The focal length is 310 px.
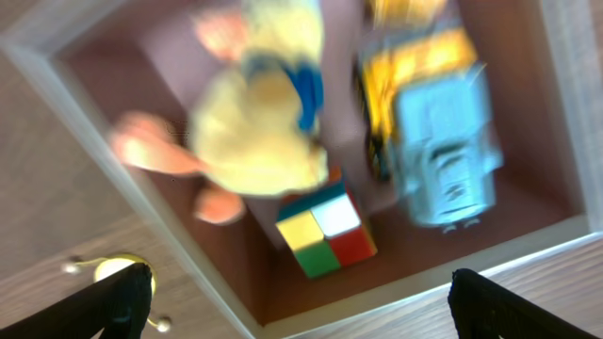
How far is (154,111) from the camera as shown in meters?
0.184

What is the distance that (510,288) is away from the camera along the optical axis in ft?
0.882

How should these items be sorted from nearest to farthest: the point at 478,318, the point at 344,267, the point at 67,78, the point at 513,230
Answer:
the point at 478,318
the point at 67,78
the point at 513,230
the point at 344,267

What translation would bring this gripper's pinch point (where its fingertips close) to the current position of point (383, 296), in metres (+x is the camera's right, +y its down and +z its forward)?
(0.046, 0.035, 0.073)

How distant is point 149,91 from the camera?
18.9cm

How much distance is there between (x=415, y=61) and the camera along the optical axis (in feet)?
0.515

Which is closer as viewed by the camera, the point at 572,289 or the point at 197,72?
the point at 197,72

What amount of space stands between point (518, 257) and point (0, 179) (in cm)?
37.3

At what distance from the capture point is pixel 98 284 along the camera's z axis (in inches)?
2.97

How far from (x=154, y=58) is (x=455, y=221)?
0.708ft

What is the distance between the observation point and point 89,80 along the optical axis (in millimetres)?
144

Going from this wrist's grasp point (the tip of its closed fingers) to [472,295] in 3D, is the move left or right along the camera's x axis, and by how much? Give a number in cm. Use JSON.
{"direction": "right", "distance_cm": 4.7}

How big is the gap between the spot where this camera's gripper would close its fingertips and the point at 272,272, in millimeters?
152

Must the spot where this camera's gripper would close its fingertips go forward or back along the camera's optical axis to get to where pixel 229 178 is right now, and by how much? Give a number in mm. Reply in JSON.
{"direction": "forward", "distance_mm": 70}

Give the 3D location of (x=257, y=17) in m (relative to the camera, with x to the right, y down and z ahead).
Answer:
(-0.024, -0.080, 0.158)

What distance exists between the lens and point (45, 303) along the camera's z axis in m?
0.306

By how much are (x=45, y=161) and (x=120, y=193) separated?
62 millimetres

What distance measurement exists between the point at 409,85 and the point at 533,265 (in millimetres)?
220

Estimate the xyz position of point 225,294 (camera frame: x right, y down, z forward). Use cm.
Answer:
(-4.4, 7.1, 17.4)

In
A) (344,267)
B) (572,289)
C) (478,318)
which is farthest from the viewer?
(572,289)

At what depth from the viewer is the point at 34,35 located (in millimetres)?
120

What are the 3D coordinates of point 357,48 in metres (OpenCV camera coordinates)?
(0.035, -0.079, 0.198)

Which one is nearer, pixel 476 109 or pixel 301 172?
pixel 476 109

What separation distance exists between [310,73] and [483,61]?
105mm

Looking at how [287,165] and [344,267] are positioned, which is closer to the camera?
[287,165]

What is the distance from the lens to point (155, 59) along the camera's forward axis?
0.679 ft

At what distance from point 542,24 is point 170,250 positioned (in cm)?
28.9
